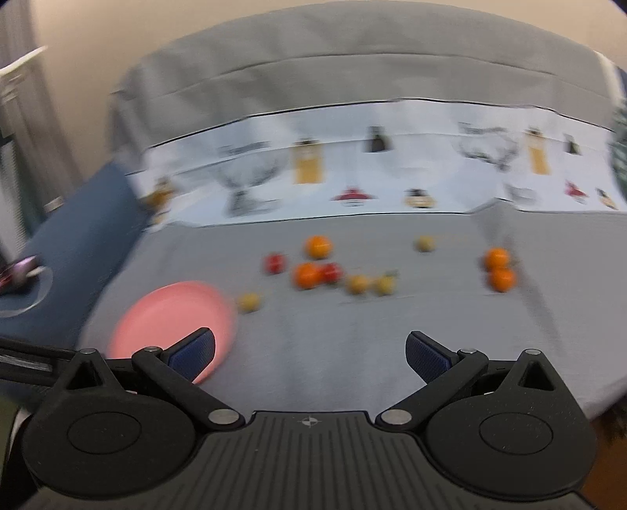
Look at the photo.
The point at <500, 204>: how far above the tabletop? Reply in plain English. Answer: Measured up from the tabletop, the point at <500, 204> is at 3.2 centimeters.
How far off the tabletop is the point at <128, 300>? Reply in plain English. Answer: The point at <128, 300> is 1.9 centimeters above the tabletop.
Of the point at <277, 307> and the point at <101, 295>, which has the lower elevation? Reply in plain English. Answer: Of the point at <277, 307> and the point at <101, 295>, the point at <277, 307> is lower.
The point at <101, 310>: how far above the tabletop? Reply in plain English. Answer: The point at <101, 310> is 3.3 centimeters above the tabletop.
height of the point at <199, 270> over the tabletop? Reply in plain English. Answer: Measured up from the tabletop, the point at <199, 270> is at 0.0 centimeters.
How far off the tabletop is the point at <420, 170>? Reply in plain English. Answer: The point at <420, 170> is 2.2 centimeters above the tabletop.
